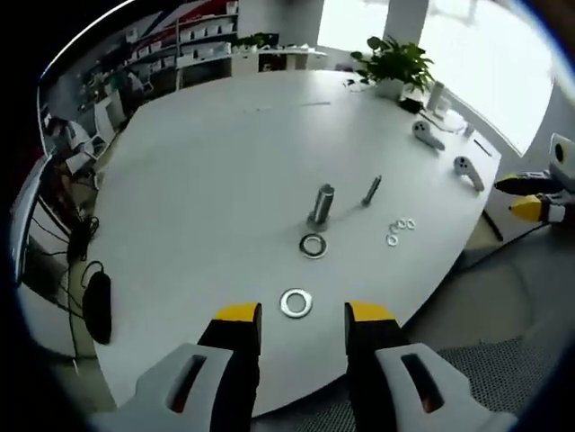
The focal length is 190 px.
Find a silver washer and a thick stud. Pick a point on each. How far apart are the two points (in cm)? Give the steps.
Silver washer: at (296, 302), depth ≈ 20.4 cm
Thick stud: at (322, 203), depth ≈ 22.6 cm
Gap in the image plane ≈ 11.8 cm
Depth gap = 22.6 − 20.4 = 2.2 cm
Straight-line distance = √(gap in the image plane² + depth gap²) = √(11.8² + 2.2²) = 12.0 cm
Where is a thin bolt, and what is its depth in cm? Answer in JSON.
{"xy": [371, 191], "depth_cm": 27.2}
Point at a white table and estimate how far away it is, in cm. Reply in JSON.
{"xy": [225, 153], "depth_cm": 34.8}
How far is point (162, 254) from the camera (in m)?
0.214
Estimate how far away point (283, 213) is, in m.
0.275
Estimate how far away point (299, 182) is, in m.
0.315
